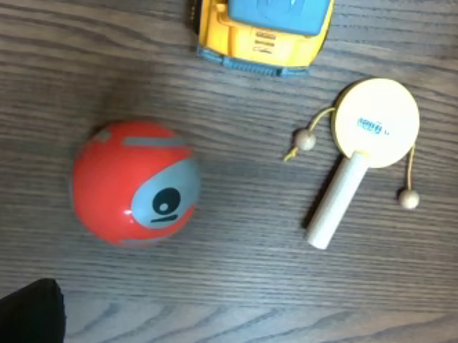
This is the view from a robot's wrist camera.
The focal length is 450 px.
Do you know how wide the red ball at (137, 175) is, in cm? Leave out the unit.
5.3
The red ball at (137, 175) or the pale yellow disc toy at (375, 120), which one's closer?
red ball
For the log: distance between the pale yellow disc toy at (375, 120) and the red ball at (137, 175), in cm? Leave out the unit.
13.0
